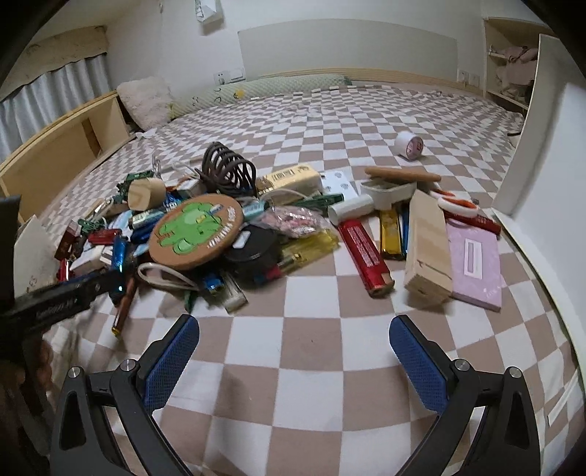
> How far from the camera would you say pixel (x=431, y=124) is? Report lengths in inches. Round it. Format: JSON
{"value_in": 17}
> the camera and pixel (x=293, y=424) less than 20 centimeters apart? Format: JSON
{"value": true}
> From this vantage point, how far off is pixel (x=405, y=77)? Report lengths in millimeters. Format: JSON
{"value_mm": 810}
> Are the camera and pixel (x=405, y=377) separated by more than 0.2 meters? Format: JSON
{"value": false}
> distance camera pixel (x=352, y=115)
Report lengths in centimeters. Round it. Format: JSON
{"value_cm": 49}
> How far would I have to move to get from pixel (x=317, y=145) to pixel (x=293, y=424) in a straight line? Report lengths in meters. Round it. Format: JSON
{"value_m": 0.40}
